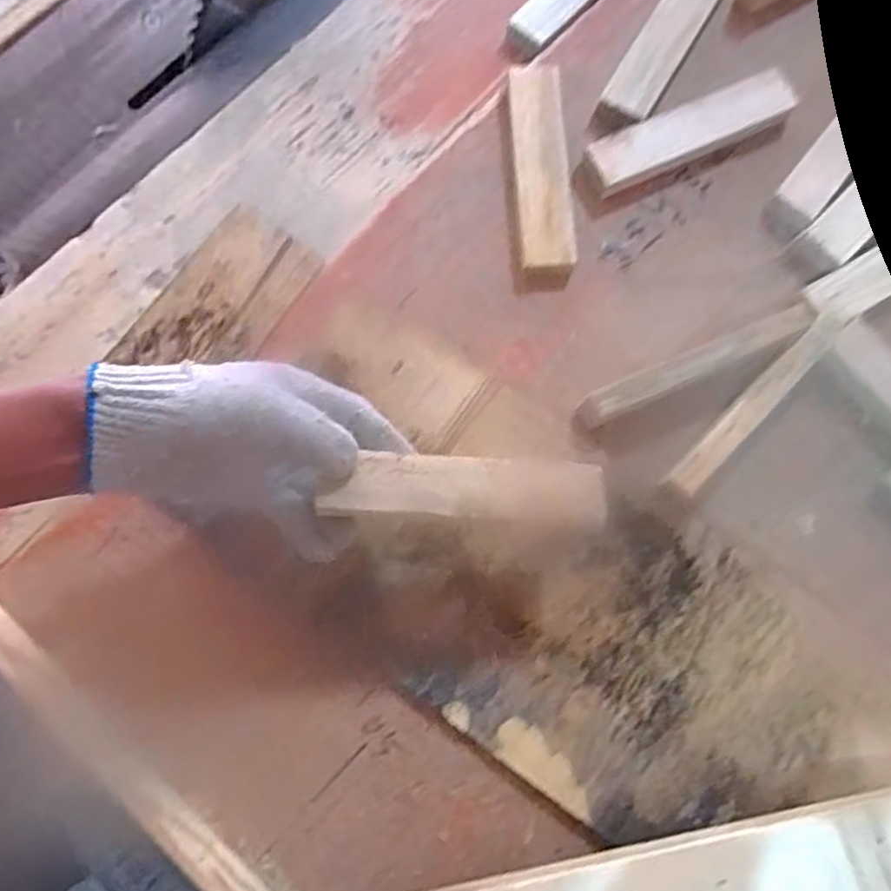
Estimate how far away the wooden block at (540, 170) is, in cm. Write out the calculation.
Endpoints: (531, 64), (549, 277)
Actual size ≈ 15.3 cm
Apparent size = √((549 − 531)² + (277 − 64)²) = 214 px
Focal length ≈ 690 px
Distance = focal length × actual size / apparent size = 690 × 15.3 / 214 = 49.3 cm
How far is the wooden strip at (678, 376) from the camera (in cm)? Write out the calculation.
Endpoints: (573, 421), (811, 312)
Actual size ≈ 17.5 cm
Apparent size = √((811 − 573)² + (421 − 312)²) = 262 px
Distance = focal length × actual size / apparent size = 690 × 17.5 / 262 = 46.1 cm
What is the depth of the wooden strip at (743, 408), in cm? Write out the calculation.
Endpoints: (835, 316), (672, 496)
Actual size ≈ 15.8 cm
Apparent size = √((835 − 672)² + (496 − 316)²) = 243 px
Distance = focal length × actual size / apparent size = 690 × 15.8 / 243 = 44.9 cm
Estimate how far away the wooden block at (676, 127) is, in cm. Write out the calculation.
Endpoints: (588, 176), (793, 89)
Actual size ≈ 16.0 cm
Apparent size = √((793 − 588)² + (176 − 89)²) = 223 px
Distance = focal length × actual size / apparent size = 690 × 16.0 / 223 = 49.5 cm
